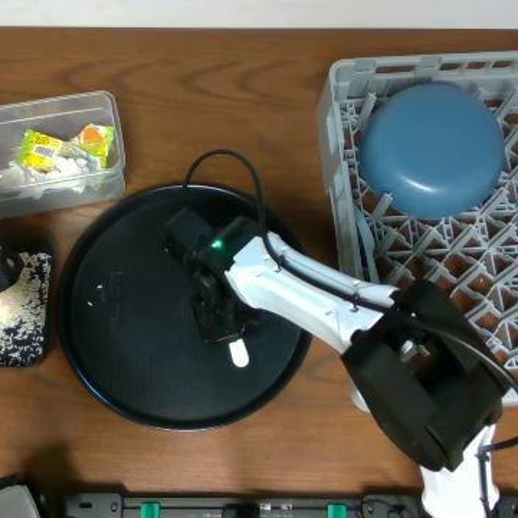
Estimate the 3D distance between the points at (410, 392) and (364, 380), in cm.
3.4
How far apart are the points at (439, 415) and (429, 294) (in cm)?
9.1
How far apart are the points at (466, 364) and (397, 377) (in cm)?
6.0
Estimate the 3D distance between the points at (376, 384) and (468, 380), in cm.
8.2
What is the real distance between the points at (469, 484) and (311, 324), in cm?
20.0
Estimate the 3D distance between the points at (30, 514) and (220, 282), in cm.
31.0
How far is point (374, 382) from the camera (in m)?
0.471
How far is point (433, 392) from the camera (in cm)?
50.1
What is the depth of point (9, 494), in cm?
67.7
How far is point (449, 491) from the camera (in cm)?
59.2
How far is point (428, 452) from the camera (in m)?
0.491
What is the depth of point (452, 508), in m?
0.624
